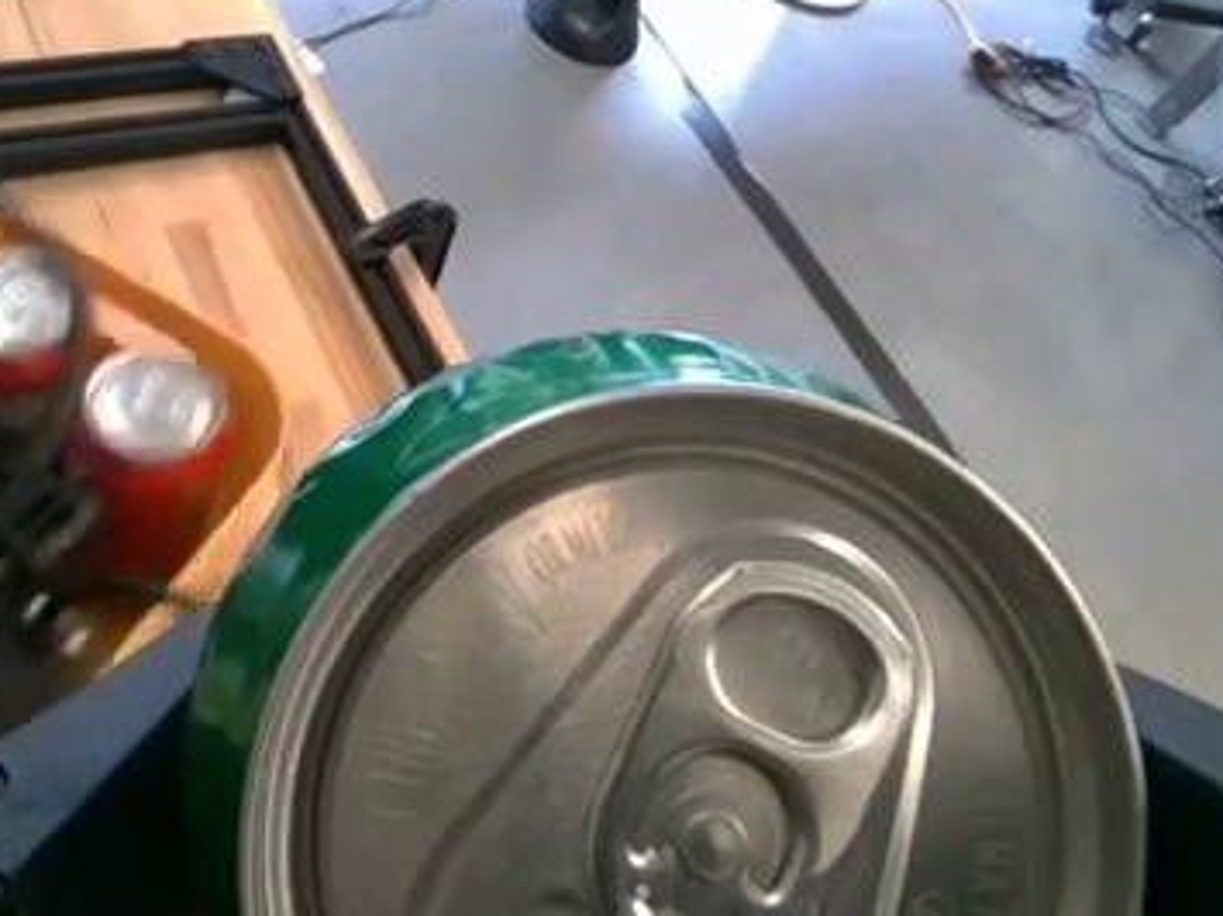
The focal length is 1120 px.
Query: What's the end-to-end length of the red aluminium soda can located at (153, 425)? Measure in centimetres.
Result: About 9.4 cm.
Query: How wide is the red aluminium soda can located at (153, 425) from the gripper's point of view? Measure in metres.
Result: I'd say 0.055 m.
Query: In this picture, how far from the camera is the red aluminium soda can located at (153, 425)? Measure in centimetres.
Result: Roughly 44.8 cm from the viewpoint.
